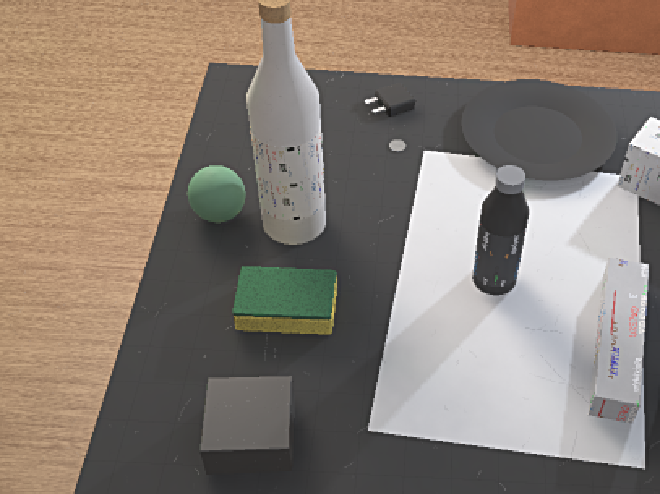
the box near (248,425) distance from viewpoint (mm) = 860
depth at the charger near (393,101) (mm) = 1231
Euclidean distance the box near (248,425) to point (287,235) (mm) = 280
3D distance between point (237,182) and point (151,219) (mm) = 1021
distance from camera to point (287,107) (mm) = 940
point (448,303) distance from viewpoint (mm) = 1010
point (133,104) distance from lens (mm) = 2336
distance from point (448,303) to the charger near (393,101) (mm) = 346
